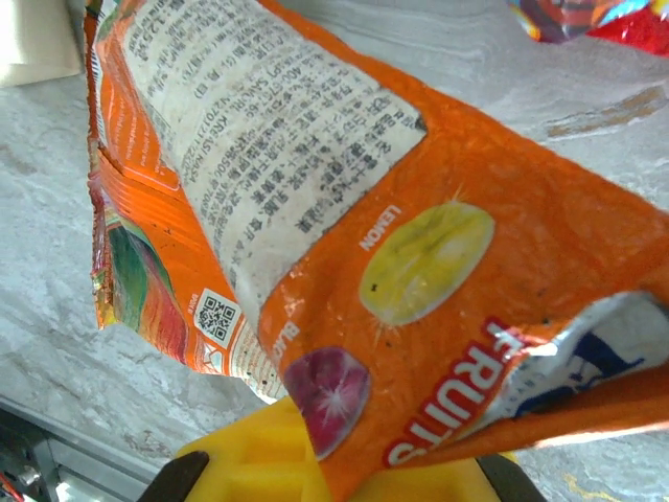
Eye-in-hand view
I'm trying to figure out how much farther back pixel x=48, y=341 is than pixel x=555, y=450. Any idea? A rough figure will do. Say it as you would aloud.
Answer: ten centimetres
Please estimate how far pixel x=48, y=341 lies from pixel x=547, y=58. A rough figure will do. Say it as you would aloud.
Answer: twenty-seven centimetres
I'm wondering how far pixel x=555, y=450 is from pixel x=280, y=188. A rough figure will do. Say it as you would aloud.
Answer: thirteen centimetres
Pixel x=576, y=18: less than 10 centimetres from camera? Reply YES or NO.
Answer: YES
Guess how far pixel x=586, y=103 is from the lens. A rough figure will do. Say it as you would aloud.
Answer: ten centimetres
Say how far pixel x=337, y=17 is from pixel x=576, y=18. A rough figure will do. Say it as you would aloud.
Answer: six centimetres
